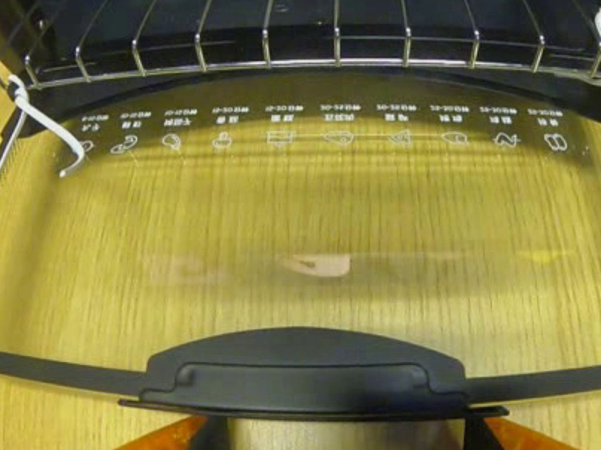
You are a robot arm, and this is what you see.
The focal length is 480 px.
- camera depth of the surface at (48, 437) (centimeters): 14.3
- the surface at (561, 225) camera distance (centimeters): 16.0
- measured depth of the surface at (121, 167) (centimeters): 19.9
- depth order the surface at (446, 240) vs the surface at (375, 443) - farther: surface at (446, 240)
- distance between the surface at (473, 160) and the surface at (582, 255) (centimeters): 6.2
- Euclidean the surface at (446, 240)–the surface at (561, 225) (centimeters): 4.6
